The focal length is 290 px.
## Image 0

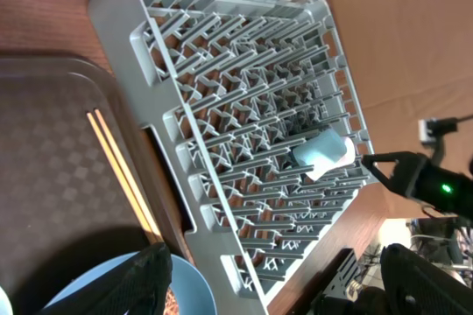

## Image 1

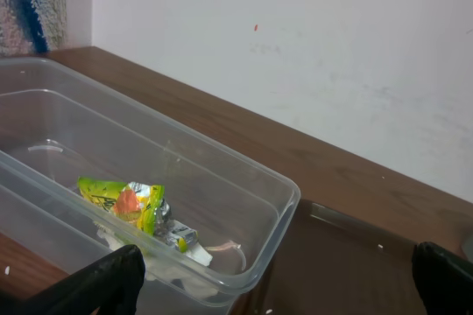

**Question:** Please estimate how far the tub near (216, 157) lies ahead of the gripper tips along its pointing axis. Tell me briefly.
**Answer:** Roughly 18.6 centimeters ahead of the tips.

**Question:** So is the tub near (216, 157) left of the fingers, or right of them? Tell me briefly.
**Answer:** Going by the photo, left.

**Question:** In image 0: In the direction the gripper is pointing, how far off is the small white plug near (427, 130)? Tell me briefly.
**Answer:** Roughly 32.0 centimeters ahead of the tips.

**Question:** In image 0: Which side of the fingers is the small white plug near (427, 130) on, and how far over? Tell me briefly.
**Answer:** Probably 21.8 centimeters right.

